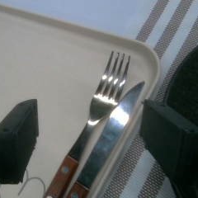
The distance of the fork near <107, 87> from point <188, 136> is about 11.7 cm.
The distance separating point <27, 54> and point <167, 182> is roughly 20.2 cm.
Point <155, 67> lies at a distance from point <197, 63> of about 3.3 cm.
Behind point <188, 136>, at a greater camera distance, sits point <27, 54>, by 14.7 cm.
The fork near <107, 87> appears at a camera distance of 18.4 cm.
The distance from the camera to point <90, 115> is 17.5 cm.
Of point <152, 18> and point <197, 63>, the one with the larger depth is point <152, 18>.
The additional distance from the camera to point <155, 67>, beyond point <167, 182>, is 2.6 cm.
